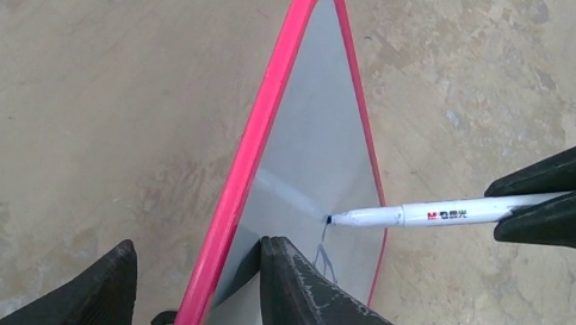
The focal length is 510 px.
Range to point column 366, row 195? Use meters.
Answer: It's 0.29 m away.
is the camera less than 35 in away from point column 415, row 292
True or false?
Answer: True
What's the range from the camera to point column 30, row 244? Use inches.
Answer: Point column 30, row 244 sits about 16 in away.
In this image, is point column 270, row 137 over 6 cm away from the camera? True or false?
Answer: True
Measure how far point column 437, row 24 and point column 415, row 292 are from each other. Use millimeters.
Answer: About 252 mm, straight-line.
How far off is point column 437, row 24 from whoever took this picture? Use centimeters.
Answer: Its depth is about 50 cm.
